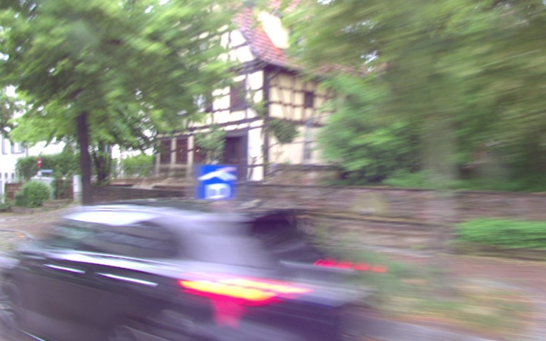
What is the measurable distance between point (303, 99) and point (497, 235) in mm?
13193

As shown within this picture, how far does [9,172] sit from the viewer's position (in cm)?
3343

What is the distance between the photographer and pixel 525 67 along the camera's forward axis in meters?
5.19

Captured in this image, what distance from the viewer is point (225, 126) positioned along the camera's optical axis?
2044 centimetres

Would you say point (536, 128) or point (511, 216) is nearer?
point (536, 128)

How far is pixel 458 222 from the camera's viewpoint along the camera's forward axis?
946cm

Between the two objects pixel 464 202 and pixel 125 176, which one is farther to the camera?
pixel 125 176

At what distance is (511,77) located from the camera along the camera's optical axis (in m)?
5.62

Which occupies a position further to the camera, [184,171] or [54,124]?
[184,171]

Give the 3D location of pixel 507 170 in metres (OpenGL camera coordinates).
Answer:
(5.59, -0.01, -10.78)

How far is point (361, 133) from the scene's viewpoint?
11.7 m

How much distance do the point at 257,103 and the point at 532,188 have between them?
12034 millimetres

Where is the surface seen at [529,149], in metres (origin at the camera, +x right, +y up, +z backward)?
(4.71, 0.37, -8.34)

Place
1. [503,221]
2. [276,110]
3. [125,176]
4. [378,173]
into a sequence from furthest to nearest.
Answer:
[125,176] → [276,110] → [378,173] → [503,221]

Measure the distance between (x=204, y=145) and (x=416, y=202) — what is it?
1277 centimetres

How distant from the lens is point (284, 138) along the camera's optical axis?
63.7 ft

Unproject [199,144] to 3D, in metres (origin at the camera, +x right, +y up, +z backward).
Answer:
(-3.47, 1.19, -21.27)

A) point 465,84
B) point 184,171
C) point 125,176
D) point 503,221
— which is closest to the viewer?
point 465,84

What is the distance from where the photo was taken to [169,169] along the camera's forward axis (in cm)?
2354

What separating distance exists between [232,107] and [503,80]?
51.2ft

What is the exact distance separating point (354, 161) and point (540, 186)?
13.5 feet

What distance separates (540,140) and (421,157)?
3346 millimetres

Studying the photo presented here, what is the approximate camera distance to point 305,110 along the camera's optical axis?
20.6 metres
